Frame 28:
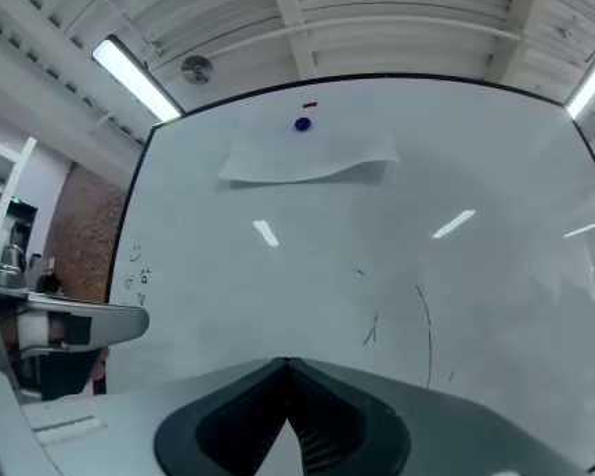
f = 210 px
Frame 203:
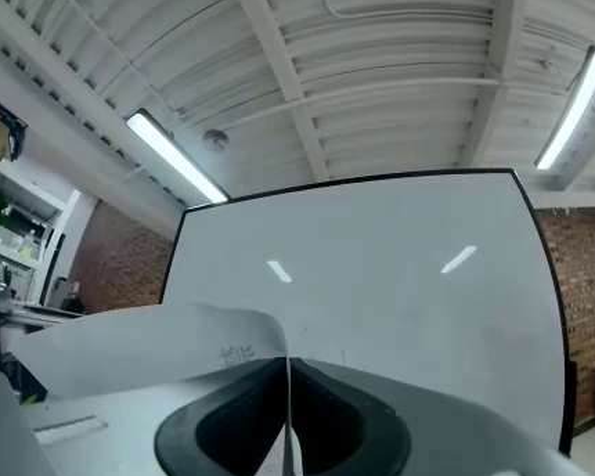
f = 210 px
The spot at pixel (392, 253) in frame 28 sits 10.6 inches from the camera.
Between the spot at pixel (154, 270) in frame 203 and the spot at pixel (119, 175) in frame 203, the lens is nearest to the spot at pixel (119, 175) in frame 203.
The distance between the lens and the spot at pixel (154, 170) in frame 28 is 16.9 inches.
